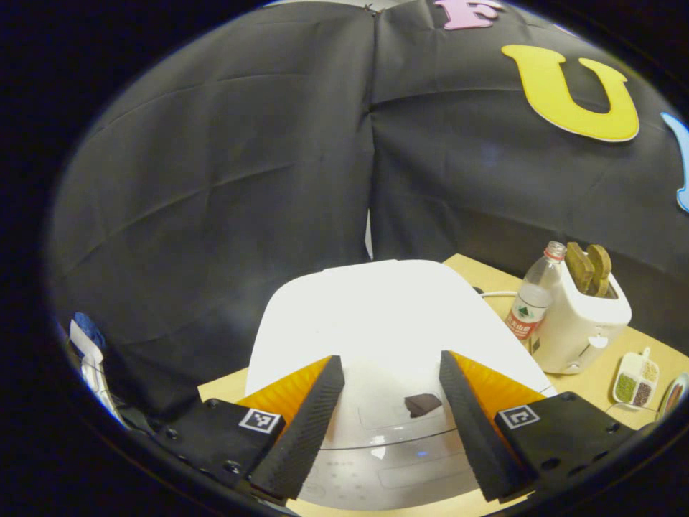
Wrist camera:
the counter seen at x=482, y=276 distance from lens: 0.542 m
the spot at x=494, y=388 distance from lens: 0.077 m
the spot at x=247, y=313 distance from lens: 0.583 m
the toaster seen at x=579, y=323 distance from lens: 0.197 m
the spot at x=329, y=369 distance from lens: 0.127 m
